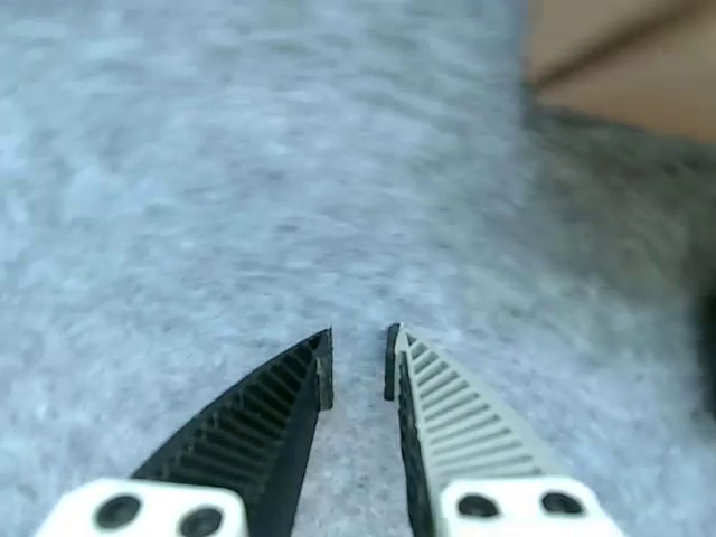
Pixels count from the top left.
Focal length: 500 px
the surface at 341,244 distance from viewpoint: 11.4 centimeters
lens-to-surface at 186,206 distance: 11.2 centimeters
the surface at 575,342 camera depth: 11.9 centimeters
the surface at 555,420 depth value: 12.3 centimeters
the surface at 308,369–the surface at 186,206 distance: 4.5 centimeters
